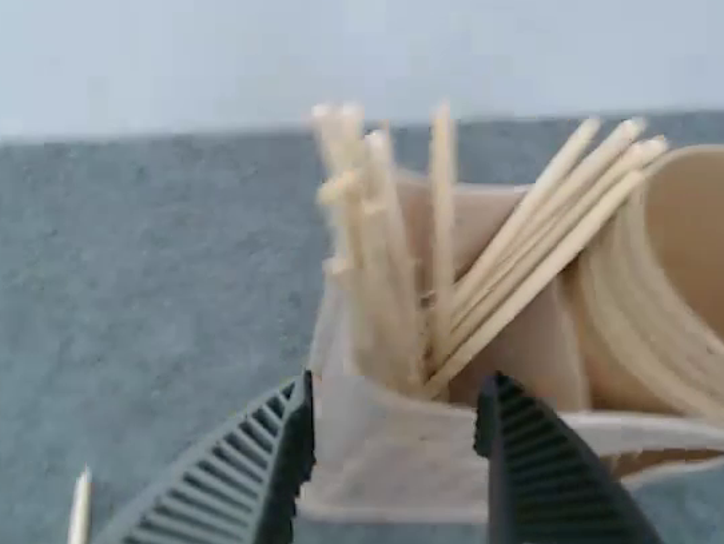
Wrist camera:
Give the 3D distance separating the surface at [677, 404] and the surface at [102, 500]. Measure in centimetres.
Approximately 22.9 centimetres
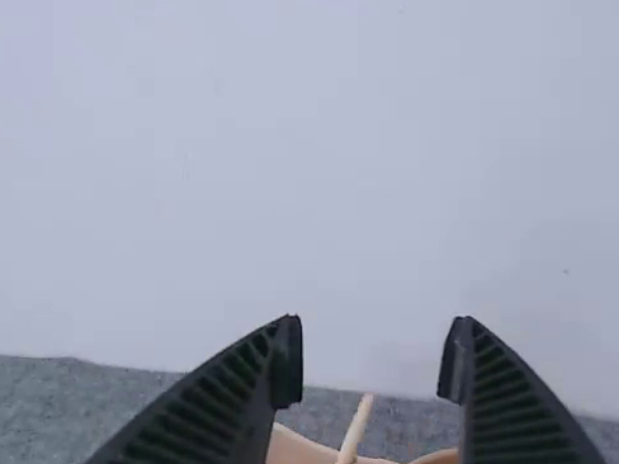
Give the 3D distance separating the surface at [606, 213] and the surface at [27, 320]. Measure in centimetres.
Approximately 48.0 centimetres
